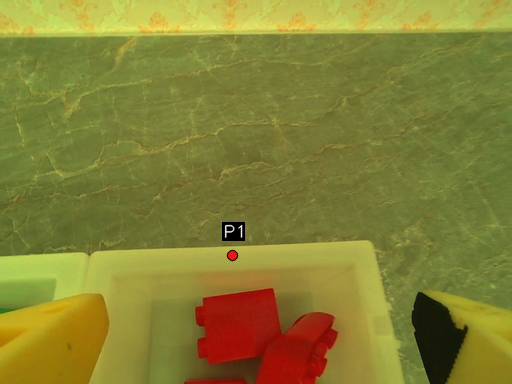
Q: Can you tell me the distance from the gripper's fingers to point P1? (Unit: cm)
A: The distance separating point P1 from the fingertips is 3.9 cm.
